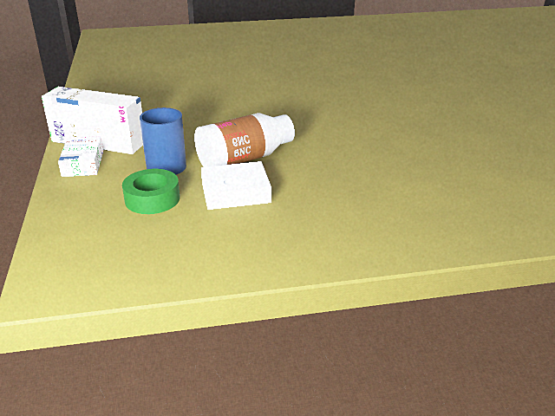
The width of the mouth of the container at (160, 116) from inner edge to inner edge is 0.037 m.
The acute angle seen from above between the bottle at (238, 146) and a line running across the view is 31°.
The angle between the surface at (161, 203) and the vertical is 0°.
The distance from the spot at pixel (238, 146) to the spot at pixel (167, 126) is 0.072 m.
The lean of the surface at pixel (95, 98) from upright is 89°.
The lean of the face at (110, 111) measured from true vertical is 0°.
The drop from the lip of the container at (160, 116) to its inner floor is 0.055 m.
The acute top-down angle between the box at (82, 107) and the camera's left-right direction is 18°.
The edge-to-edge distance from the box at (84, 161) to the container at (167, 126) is 0.049 m.
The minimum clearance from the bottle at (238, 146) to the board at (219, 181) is 0.005 m.
